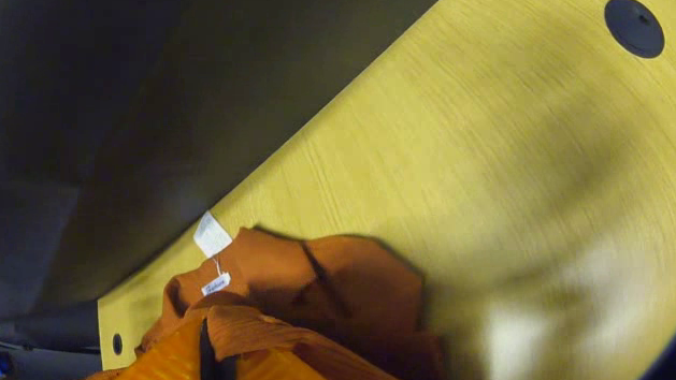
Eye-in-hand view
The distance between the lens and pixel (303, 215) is 331 mm.
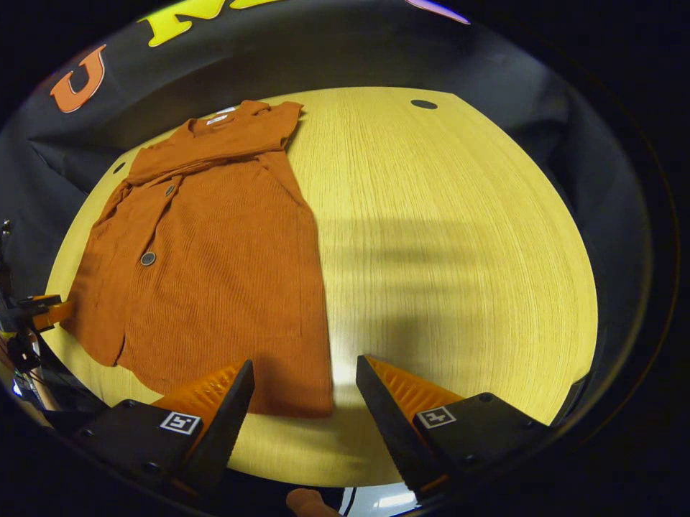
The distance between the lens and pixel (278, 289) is 181 mm.
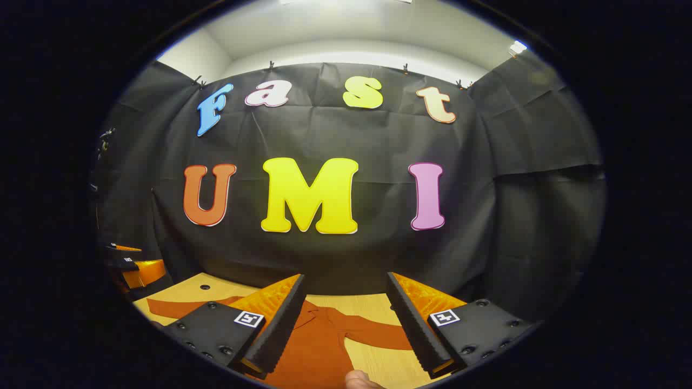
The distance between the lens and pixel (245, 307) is 68 mm.
